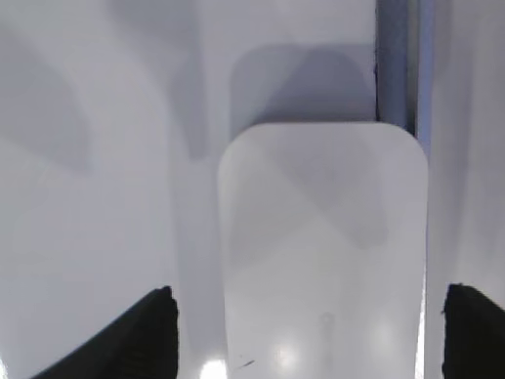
- end effector to the eraser axial: 2.6 cm
- the eraser lateral offset: 0.4 cm to the right
